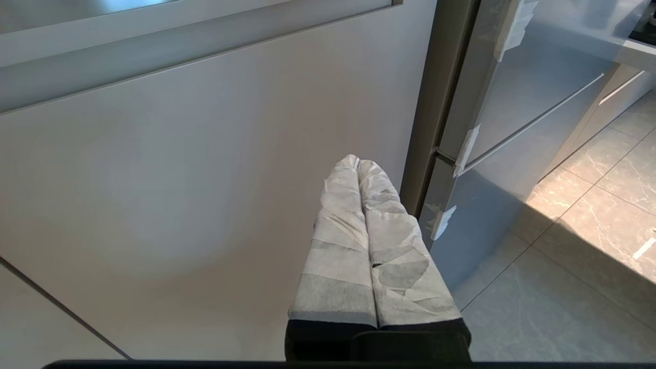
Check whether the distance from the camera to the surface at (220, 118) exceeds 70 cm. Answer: No.
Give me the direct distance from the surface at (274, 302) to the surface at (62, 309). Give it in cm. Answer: ~33.7 cm.
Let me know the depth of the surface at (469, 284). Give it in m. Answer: ~1.300 m.
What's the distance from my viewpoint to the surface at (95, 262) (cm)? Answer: ~32.7 cm.
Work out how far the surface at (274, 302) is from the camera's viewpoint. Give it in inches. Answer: ~24.1 in.
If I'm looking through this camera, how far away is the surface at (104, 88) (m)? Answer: ~0.250 m.
